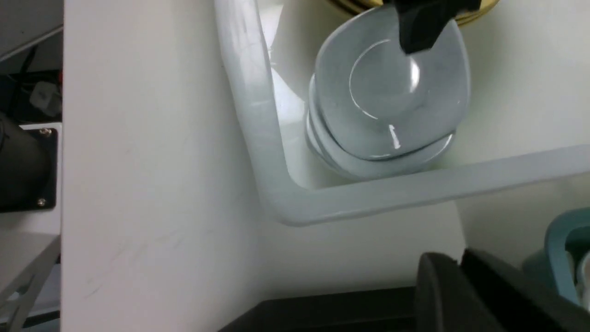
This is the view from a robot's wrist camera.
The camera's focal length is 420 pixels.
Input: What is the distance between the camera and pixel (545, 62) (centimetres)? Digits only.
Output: 45.7
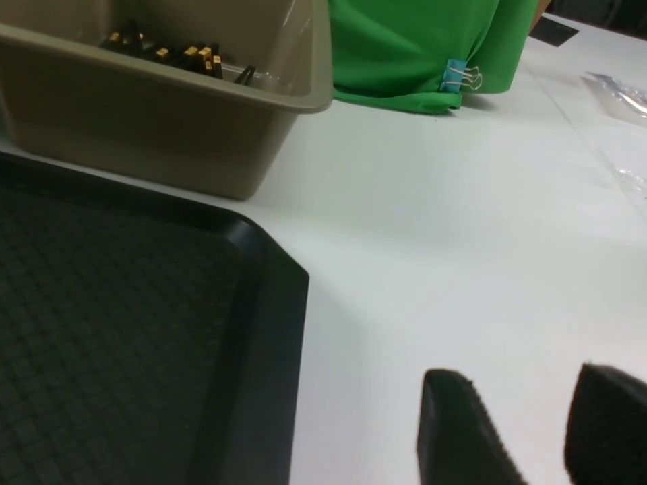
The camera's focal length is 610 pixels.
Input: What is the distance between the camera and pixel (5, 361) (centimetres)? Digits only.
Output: 26.1
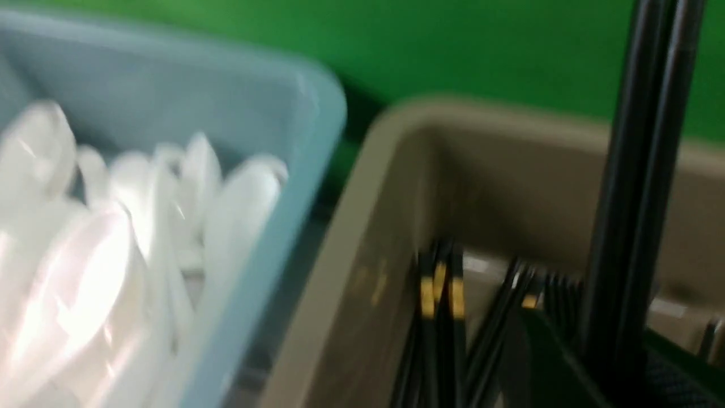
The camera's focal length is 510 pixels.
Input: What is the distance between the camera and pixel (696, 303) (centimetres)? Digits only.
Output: 22.2
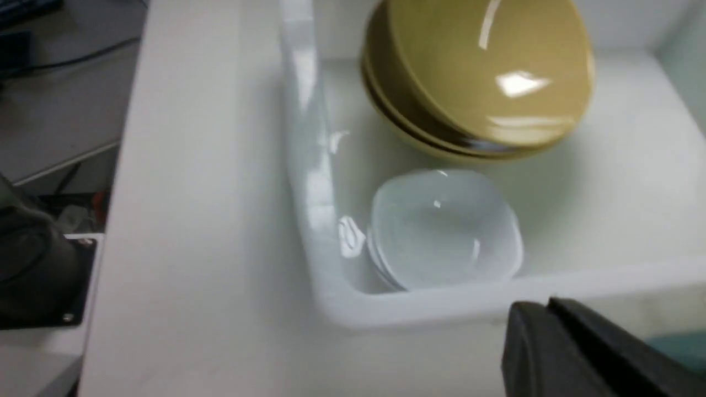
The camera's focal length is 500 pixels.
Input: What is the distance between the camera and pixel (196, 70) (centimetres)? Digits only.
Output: 55.4
